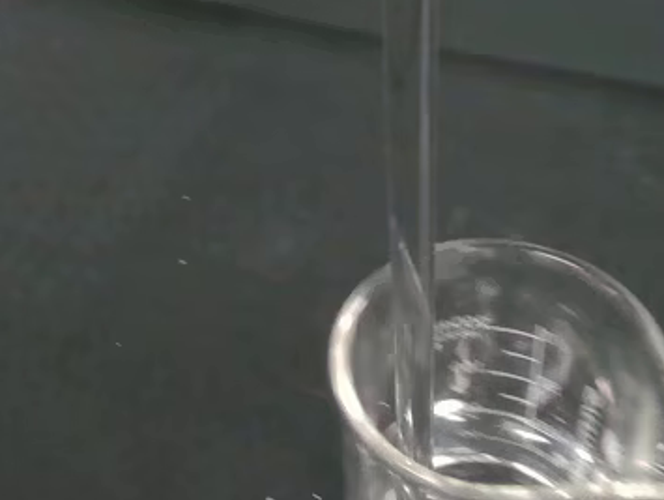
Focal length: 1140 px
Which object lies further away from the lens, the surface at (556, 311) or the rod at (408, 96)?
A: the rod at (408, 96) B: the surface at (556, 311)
A
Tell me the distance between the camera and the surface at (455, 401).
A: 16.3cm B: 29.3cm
B
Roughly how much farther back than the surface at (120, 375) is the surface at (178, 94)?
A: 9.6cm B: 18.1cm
A
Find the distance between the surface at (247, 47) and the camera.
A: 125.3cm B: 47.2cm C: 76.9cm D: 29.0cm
B
